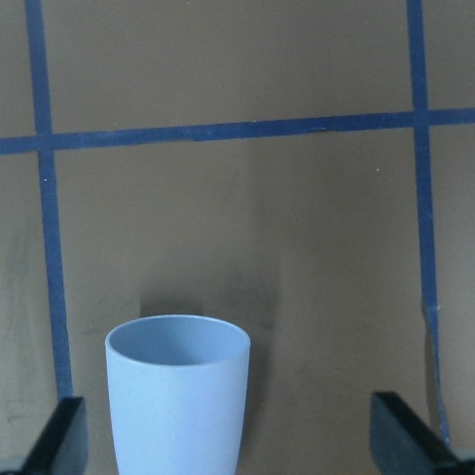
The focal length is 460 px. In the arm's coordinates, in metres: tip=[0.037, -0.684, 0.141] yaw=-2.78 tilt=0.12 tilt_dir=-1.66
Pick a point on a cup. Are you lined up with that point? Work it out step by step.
Cup: pixel (174, 430)
Where the gripper would land: (210, 360)
Offset right in the picture ≈ -0.018 m
Offset up in the picture ≈ -0.035 m
Picture right, in the arm's axes = (cos(yaw), sin(yaw)) = (cos(-2.78), sin(-2.78)) = (-0.935, -0.354)
Picture up, in the arm's axes = (-sin(yaw), cos(yaw)) = (0.354, -0.935)
Move = offset right * picture right + offset up * picture up = -0.018 * (-0.935, -0.354) + (-0.035) * (0.354, -0.935) = (0.004, 0.039) m
New position = tip + move = (0.037, -0.684) + (0.004, 0.039) = (0.041, -0.645) m
Distance to move = sqrt(0.004^2 + 0.039^2) = 0.039 m
Lined up (within 0.02 m)? 0.039 >= 0.02, so no
